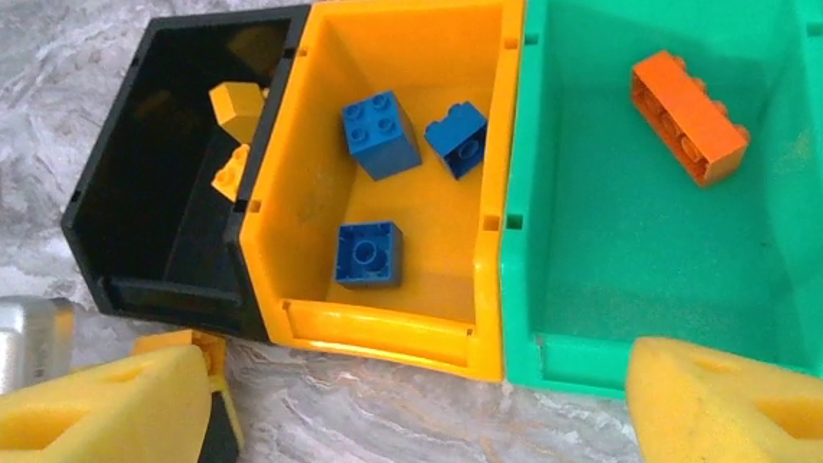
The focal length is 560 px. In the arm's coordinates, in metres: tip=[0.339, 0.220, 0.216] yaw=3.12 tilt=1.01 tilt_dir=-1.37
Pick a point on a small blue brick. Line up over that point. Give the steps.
Small blue brick: at (378, 130)
Spot straight below the gripper: (562, 438)
Offset right in the image ~ -0.070 m
Offset up in the image ~ 0.151 m
Image right, in the arm's axes = (cos(yaw), sin(yaw)) = (cos(3.12), sin(3.12)) = (-1.000, 0.022)
Image up, in the arm's axes = (-sin(yaw), cos(yaw)) = (-0.022, -1.000)
Move = offset right * image right + offset up * image up = -0.070 * (-1.000, 0.022) + 0.151 * (-0.022, -1.000) = (0.067, -0.153) m
Target = tip + move = (0.339, 0.220) + (0.067, -0.153) = (0.406, 0.067) m
Distance to move = sqrt(0.067**2 + (-0.153)**2) = 0.167 m
Lined up to begin with (within 0.02 m)? 0.167 >= 0.02, so no
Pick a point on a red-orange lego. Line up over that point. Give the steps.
Red-orange lego: at (708, 144)
Spot straight below the gripper: (562, 438)
Offset right in the image ~ 0.088 m
Offset up in the image ~ 0.116 m
Image right, in the arm's axes = (cos(yaw), sin(yaw)) = (cos(3.12), sin(3.12)) = (-1.000, 0.022)
Image up, in the arm's axes = (-sin(yaw), cos(yaw)) = (-0.022, -1.000)
Move = offset right * image right + offset up * image up = 0.088 * (-1.000, 0.022) + 0.116 * (-0.022, -1.000) = (-0.091, -0.114) m
Target = tip + move = (0.339, 0.220) + (-0.091, -0.114) = (0.248, 0.106) m
Distance to move = sqrt((-0.091)**2 + (-0.114)**2) = 0.146 m
Lined up to begin with (within 0.02 m)? 0.146 >= 0.02, so no
